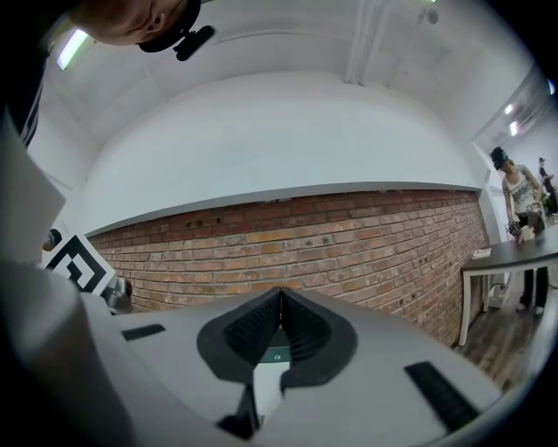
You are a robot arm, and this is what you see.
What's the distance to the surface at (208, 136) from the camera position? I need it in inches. About 26.9 in from the camera.
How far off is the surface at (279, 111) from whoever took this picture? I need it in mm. That's 734 mm.
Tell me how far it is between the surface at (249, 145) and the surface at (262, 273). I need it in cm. About 65.7 cm, straight-line.
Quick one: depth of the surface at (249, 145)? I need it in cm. About 63.6 cm from the camera.
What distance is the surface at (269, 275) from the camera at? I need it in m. Close to 0.583 m.
